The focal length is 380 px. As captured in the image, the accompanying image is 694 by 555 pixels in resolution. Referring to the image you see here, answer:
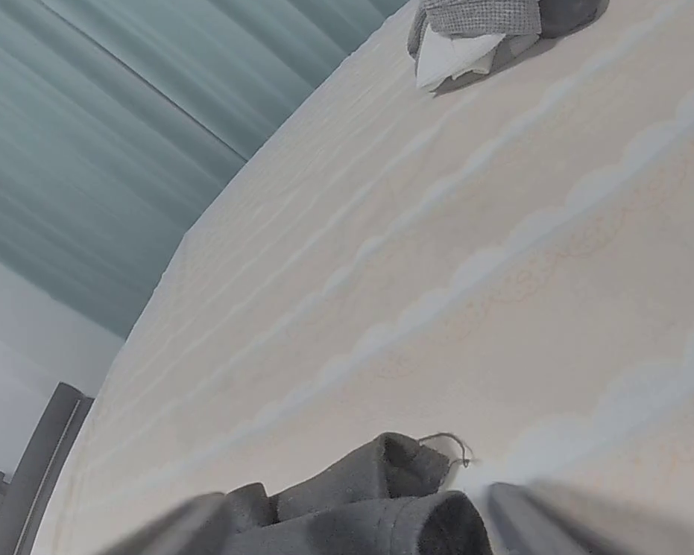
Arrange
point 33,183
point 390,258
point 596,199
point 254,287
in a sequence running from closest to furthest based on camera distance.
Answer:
1. point 596,199
2. point 390,258
3. point 254,287
4. point 33,183

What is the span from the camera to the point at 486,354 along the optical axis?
12.7 cm

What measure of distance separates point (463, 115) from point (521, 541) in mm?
249

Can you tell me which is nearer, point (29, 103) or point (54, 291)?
point (29, 103)

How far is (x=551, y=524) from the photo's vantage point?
74 millimetres

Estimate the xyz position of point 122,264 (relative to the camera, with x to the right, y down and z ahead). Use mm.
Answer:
(-1240, -80, 1960)

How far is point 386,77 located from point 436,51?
9.38 inches

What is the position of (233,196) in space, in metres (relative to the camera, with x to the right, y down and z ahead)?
(-0.290, -0.210, 0.965)

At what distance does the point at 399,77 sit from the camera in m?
0.44

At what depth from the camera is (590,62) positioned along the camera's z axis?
175 mm

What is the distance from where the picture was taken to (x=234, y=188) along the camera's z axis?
3.559ft

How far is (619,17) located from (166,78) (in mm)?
1601

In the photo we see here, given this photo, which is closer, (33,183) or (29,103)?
(29,103)

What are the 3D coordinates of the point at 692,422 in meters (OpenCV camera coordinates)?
(0.081, 0.033, 0.068)

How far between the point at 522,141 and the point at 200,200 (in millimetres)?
1733

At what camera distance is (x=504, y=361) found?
0.12 m

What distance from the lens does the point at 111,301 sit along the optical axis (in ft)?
7.04

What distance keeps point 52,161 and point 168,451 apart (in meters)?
1.93

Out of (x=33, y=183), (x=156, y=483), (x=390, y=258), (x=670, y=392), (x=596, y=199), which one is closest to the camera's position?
(x=670, y=392)

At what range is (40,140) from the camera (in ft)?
4.86

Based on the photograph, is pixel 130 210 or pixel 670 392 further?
pixel 130 210

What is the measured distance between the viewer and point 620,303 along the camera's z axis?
0.10 m

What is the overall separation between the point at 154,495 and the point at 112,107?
1.68m
